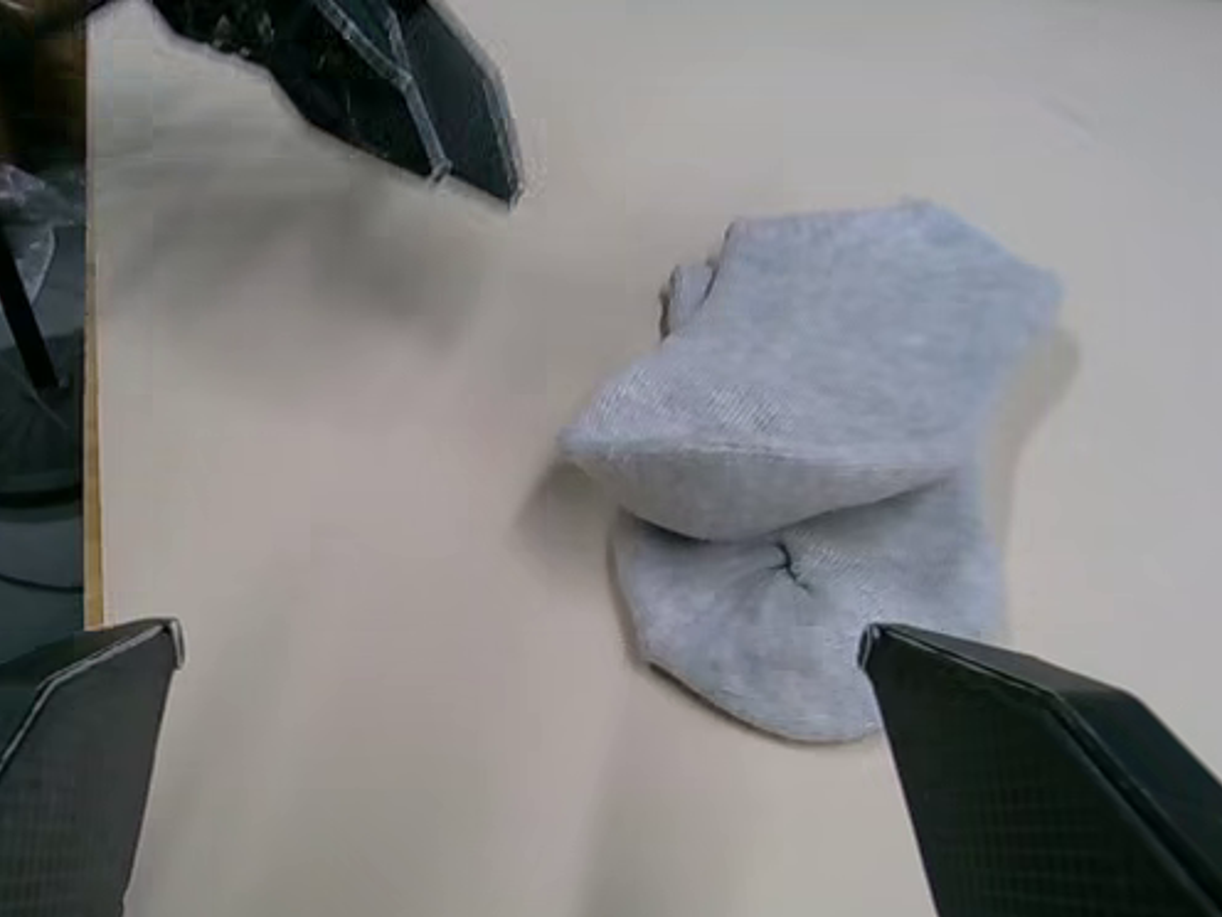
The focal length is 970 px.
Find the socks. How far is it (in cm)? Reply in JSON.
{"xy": [838, 469], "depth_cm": 18.7}
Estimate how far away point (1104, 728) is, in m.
0.070
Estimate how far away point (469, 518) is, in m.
0.218
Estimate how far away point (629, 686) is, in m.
0.184
